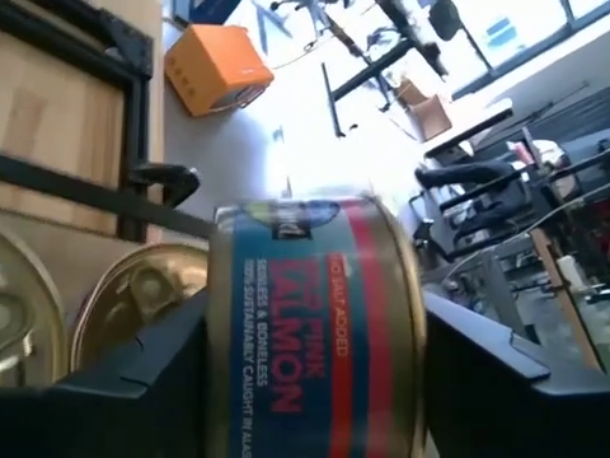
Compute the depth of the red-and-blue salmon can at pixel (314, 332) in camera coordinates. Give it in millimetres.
About 79 millimetres
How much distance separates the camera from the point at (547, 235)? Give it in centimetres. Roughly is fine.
About 285 centimetres
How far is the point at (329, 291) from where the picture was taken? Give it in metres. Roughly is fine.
About 0.08 metres
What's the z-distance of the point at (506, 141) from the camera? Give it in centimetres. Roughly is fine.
About 401 centimetres
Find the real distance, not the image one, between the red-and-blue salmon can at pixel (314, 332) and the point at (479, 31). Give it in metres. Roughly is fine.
About 4.71 metres
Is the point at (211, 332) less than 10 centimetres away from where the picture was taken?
Yes
